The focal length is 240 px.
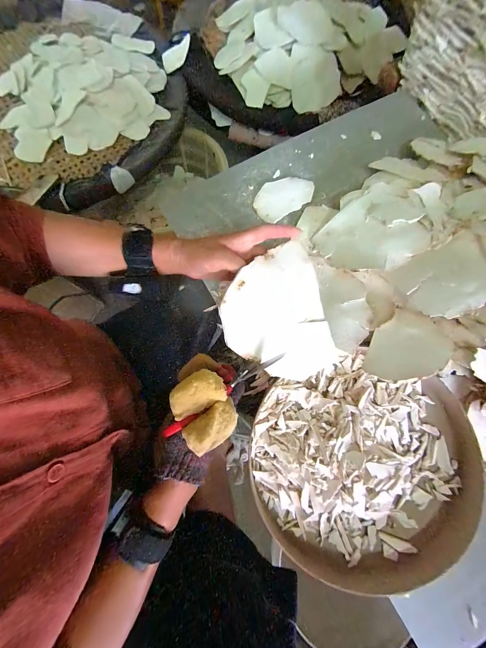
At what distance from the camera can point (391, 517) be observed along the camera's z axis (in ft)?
1.109

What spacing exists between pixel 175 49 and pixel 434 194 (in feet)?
3.509

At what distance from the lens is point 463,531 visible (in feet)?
1.003

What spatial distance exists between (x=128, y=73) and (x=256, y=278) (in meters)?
1.004

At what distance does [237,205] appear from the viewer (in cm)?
45.7

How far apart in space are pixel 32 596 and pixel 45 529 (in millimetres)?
34

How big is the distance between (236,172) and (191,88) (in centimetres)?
68.4

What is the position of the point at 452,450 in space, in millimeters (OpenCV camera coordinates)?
(304, 184, 343)

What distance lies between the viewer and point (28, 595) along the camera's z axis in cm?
15.8

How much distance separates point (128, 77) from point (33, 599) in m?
1.211

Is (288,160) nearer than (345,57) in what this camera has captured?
Yes

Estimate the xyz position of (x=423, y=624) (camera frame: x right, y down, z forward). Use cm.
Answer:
(25.0, 41.4, 32.9)

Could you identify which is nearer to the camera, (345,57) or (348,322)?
(348,322)

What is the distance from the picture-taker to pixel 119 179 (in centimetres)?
77.2

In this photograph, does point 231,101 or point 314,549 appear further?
point 231,101

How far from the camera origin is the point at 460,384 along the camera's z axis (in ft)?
1.173

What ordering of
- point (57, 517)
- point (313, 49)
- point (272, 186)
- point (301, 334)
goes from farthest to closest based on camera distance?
point (313, 49)
point (272, 186)
point (301, 334)
point (57, 517)

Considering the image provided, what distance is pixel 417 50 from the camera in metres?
0.472

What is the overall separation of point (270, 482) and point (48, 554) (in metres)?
0.255

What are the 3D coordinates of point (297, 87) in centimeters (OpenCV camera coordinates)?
(17.9, -77.2, 78.2)

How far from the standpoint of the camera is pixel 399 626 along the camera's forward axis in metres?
0.462

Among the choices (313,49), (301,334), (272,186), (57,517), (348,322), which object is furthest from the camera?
(313,49)

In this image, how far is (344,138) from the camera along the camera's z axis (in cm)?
48.3
